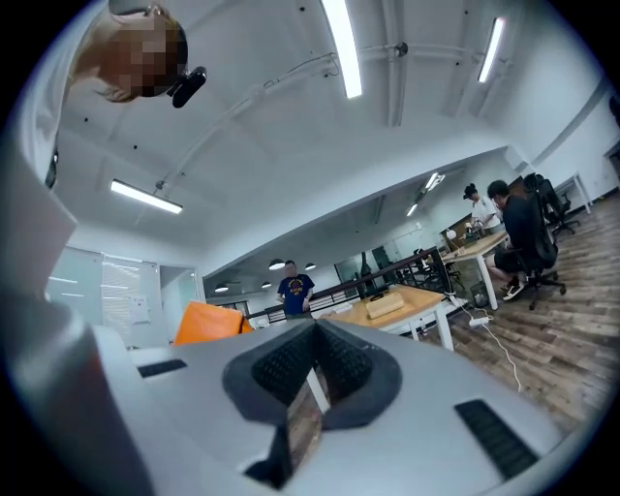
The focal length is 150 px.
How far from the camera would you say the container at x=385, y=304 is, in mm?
The depth is 815mm.
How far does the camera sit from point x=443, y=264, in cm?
Maybe 165.4cm.
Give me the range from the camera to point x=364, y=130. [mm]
Close to 2351mm.
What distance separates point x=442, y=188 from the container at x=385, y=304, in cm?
roughly 658.5cm
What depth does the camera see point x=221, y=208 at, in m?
The camera is 3.152m from point x=221, y=208.
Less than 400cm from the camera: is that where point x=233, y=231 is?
yes
